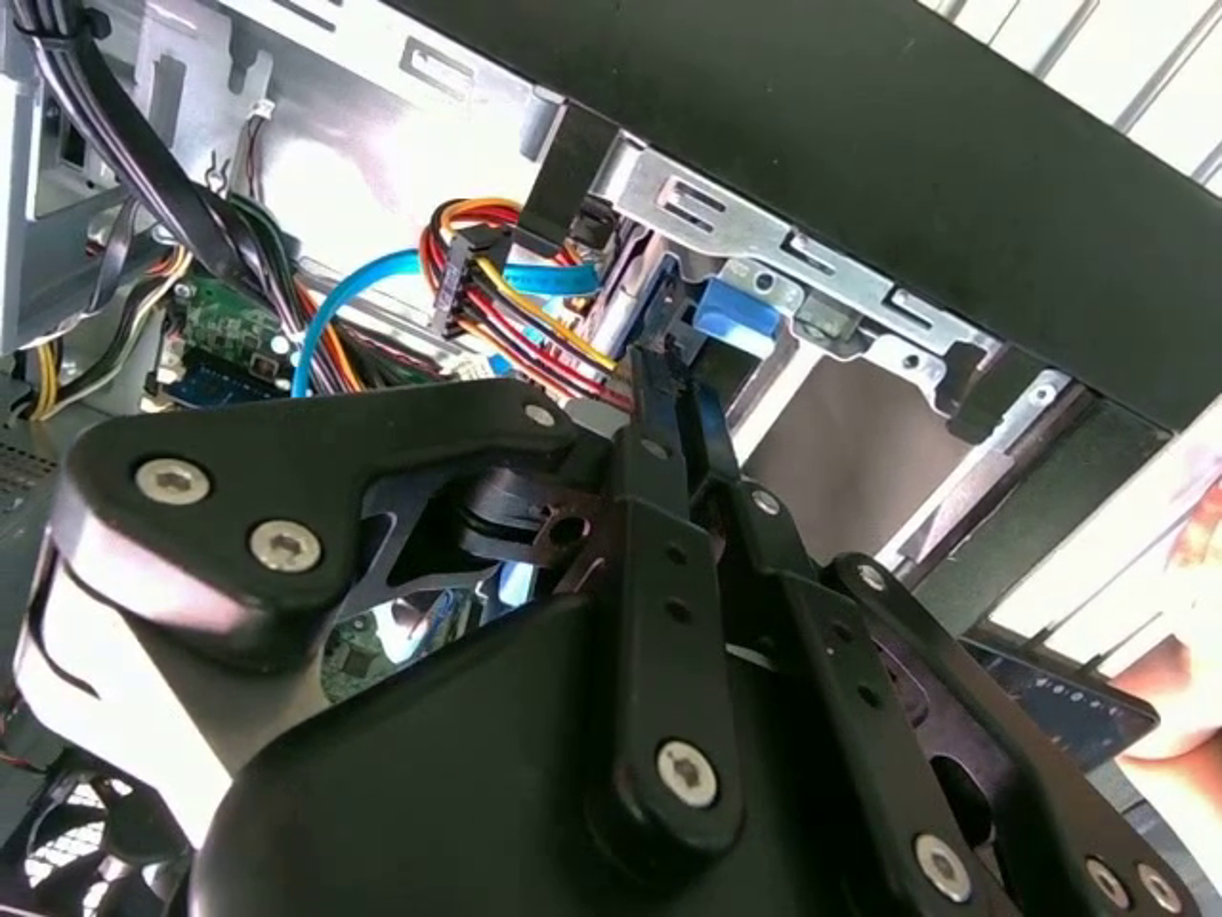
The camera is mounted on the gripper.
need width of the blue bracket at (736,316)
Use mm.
11 millimeters
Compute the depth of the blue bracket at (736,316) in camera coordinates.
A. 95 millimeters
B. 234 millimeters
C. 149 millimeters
C
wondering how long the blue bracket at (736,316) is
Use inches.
0.7 inches
